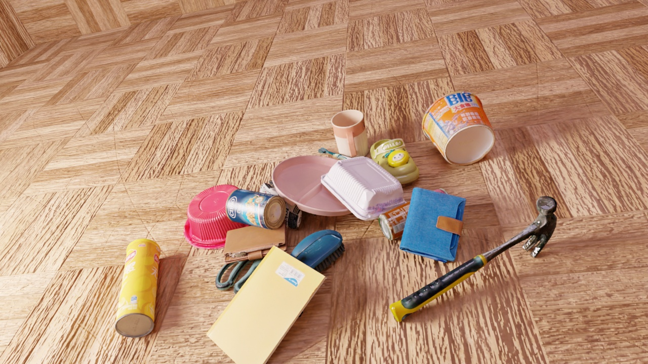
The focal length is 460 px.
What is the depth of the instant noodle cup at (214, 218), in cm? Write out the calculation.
Opposite edges: (217, 185), (217, 248)
Actual span ≈ 15.0 cm
Span in pixels = 248 - 185 = 63 px
Depth = focal length × actual span / span in pixels = 460 × 15.0 / 63 = 109.5 cm
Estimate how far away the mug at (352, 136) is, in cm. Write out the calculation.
Opposite edges: (345, 110), (354, 157)
Actual span ≈ 12.1 cm
Span in pixels = √((354 - 345)² + (157 - 110)²) = 48 px
Depth = focal length × actual span / span in pixels = 460 × 12.1 / 48 = 116.0 cm
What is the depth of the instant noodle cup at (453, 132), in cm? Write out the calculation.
Opposite edges: (443, 96), (472, 163)
Actual span ≈ 16.9 cm
Span in pixels = √((472 - 443)² + (163 - 96)²) = 73 px
Depth = focal length × actual span / span in pixels = 460 × 16.9 / 73 = 106.5 cm
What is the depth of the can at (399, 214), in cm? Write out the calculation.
Opposite edges: (379, 226), (447, 193)
Actual span ≈ 15.2 cm
Span in pixels = √((447 - 379)² + (226 - 193)²) = 76 px
Depth = focal length × actual span / span in pixels = 460 × 15.2 / 76 = 92.0 cm
